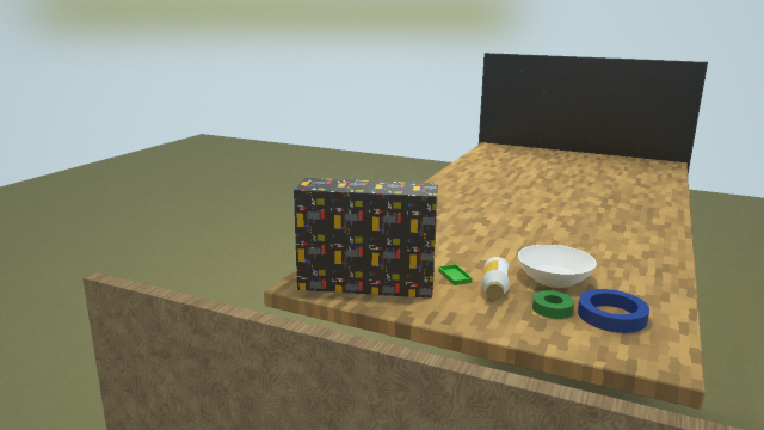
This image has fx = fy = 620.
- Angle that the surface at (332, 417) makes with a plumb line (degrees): 0
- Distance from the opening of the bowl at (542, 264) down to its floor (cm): 3.4
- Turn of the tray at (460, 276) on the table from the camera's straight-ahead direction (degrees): 21
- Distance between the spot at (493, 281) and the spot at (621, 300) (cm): 21.9
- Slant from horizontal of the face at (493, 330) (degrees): 0
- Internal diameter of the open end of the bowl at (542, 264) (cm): 13.9
